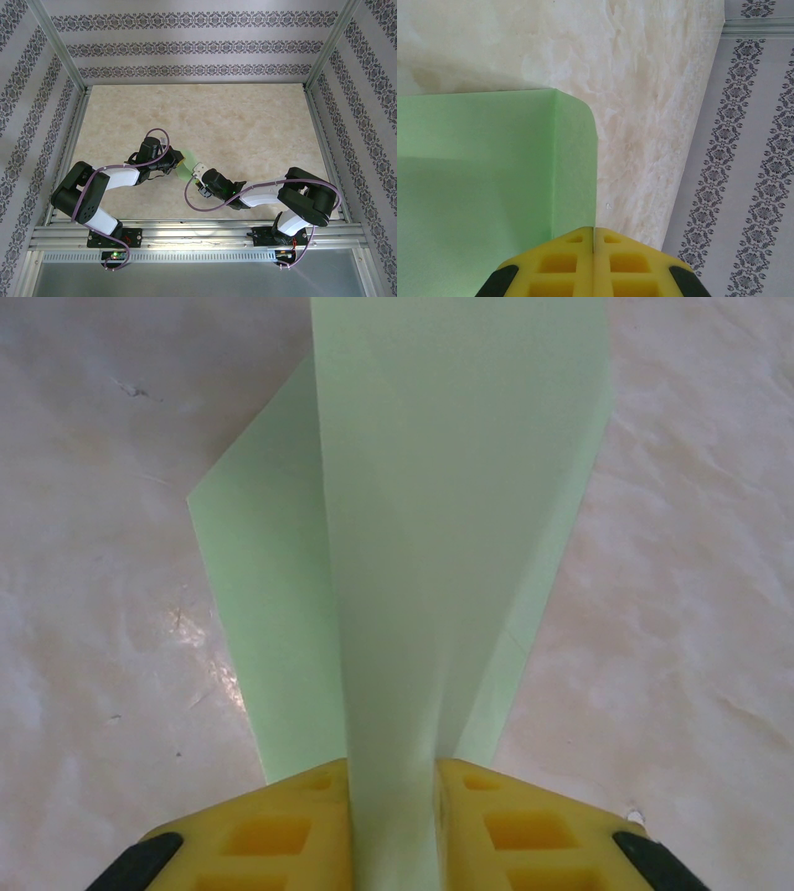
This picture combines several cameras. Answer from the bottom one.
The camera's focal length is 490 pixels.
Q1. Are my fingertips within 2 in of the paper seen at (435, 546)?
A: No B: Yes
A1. A

